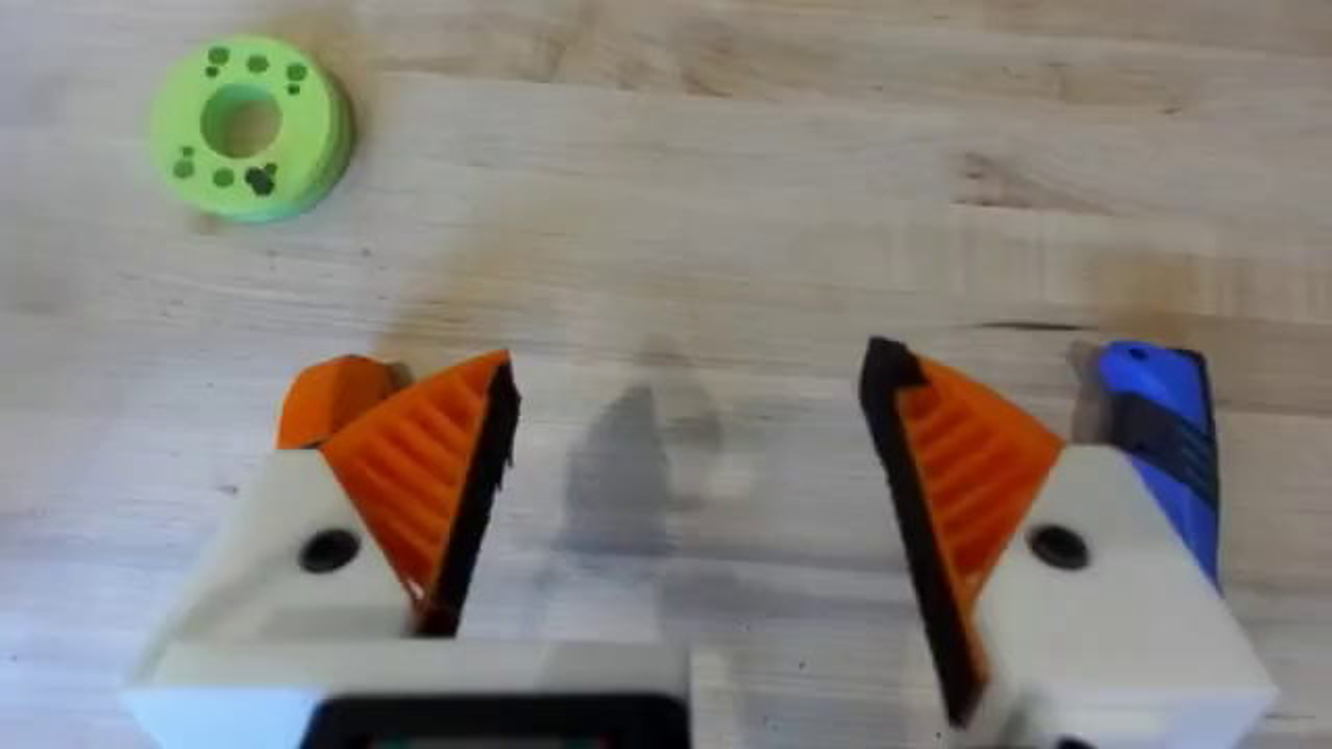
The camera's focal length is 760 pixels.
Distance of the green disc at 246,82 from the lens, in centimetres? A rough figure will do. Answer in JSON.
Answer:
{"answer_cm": 36}
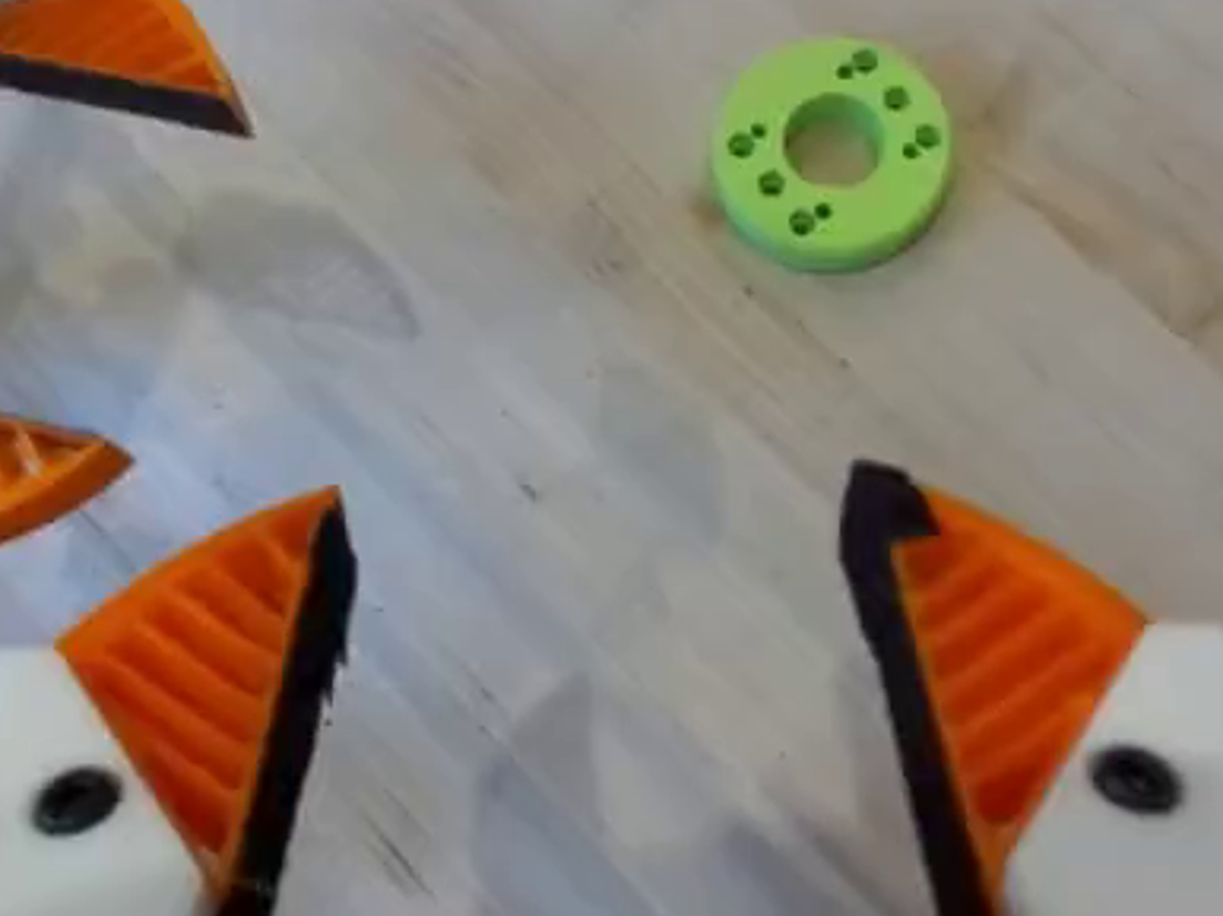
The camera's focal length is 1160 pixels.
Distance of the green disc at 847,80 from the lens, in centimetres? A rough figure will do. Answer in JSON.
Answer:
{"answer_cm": 43}
